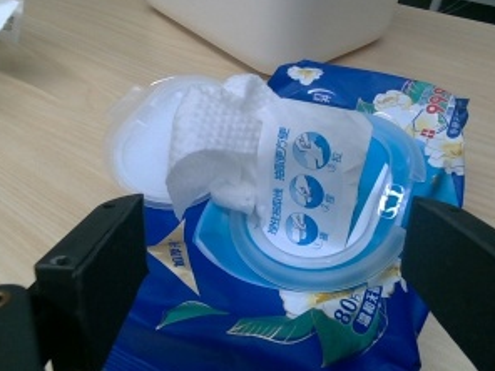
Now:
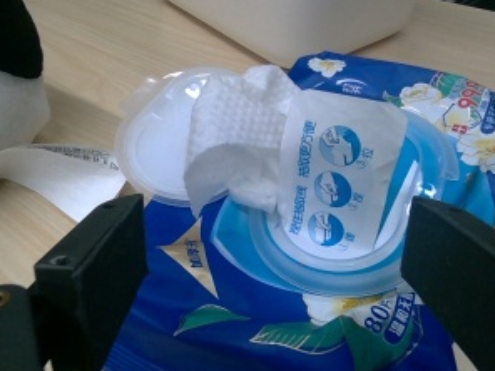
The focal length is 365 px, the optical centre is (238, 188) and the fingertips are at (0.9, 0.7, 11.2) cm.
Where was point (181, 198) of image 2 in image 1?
[164, 201]
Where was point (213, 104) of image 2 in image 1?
[193, 112]
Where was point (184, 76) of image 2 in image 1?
[169, 84]
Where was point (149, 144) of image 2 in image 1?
[135, 150]
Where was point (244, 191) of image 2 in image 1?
[225, 194]
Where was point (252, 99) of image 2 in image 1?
[230, 107]
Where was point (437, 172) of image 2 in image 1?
[405, 174]
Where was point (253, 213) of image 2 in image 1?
[233, 214]
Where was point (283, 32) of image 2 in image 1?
[265, 41]
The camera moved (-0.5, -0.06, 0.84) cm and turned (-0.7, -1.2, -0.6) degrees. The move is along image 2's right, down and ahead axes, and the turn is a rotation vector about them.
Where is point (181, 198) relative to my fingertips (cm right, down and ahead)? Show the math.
Match in image 1: (164, 201)
Lens distortion: small
Corrected for the turn = (164, 201) rotated by (0.7, 1.2, 0.6) degrees = (172, 196)
Disparity in x = 172 - 181 = -9 px, too small to triangulate
Depth by eye ~ 16.0 cm
Right of the camera = (x - centre x) * depth / focal length = (181 - 238) * 16.0 / 365 = -2.5 cm
Down from the camera = (y - centre y) * depth / focal length = (198 - 188) * 16.0 / 365 = 0.4 cm
Offset = (right, down, depth) - fingertips = (-2.5, 0.4, 16.0) - (0.9, 0.7, 11.2) = (-3.4, -0.3, 4.8) cm
Between the fingers? no
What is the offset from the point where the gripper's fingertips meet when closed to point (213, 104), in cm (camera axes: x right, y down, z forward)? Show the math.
Match in image 1: (193, 112)
Lens distortion: small
Corrected for the turn = (193, 112) rotated by (0.7, 1.2, 0.6) degrees = (201, 107)
Disparity in x = 201 - 213 = -12 px
Pixels from centre = 201 - 238 = -37 px
Depth = (focal length * move right - pixels from centre * move ahead) / disparity = (365 * (-0.5) - (-37) * 0.84) / (-12) = (-182.5 - (-31.08)) / (-12) = -151.42 / (-12) = 12.6 cm
Right of the camera = (x - centre x) * depth / focal length = (213 - 238) * 12.6 / 365 = -0.9 cm
Down from the camera = (y - centre y) * depth / focal length = (104 - 188) * 12.6 / 365 = -2.9 cm
Offset = (right, down, depth) - fingertips = (-0.9, -2.9, 12.6) - (0.9, 0.7, 11.2) = (-1.8, -3.6, 1.4) cm
Between the fingers? no
